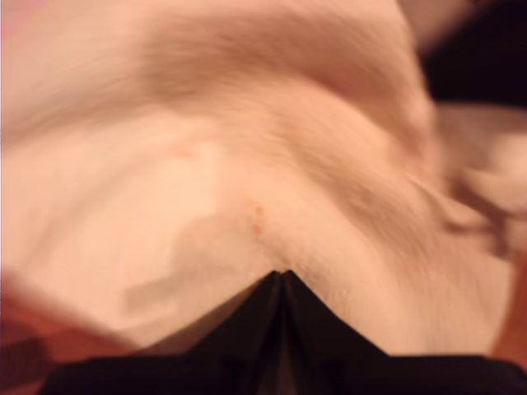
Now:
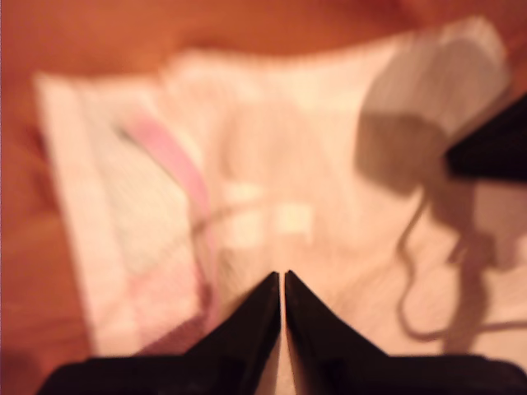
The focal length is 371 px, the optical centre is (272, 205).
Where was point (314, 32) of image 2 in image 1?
out of view
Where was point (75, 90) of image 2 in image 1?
out of view
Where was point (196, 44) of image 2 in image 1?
out of view
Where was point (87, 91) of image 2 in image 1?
out of view
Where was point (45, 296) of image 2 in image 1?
out of view
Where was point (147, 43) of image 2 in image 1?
out of view
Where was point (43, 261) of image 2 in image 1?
out of view
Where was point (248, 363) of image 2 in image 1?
on the gripper
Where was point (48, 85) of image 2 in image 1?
out of view
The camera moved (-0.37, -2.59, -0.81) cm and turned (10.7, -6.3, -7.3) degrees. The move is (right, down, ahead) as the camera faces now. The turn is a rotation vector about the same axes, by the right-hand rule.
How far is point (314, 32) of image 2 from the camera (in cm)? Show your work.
Match in image 1: out of view, so can't triangulate
Depth: about 18.4 cm
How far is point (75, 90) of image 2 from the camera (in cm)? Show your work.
Match in image 1: out of view, so can't triangulate
Depth: about 13.6 cm
